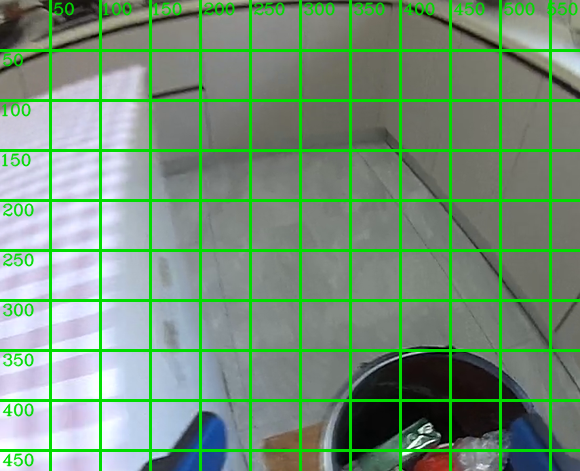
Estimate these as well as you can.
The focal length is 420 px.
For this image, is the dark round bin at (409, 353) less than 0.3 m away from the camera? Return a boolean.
False
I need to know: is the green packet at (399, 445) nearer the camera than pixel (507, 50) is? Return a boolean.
True
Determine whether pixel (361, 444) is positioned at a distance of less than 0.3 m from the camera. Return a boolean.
False
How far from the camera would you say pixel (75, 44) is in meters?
1.36 m
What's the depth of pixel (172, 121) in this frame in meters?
1.74 m
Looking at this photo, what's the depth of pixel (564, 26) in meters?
1.31 m
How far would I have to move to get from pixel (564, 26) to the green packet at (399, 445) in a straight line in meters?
1.77 m
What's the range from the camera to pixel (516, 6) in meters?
1.55 m
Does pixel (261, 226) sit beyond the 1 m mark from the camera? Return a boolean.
True
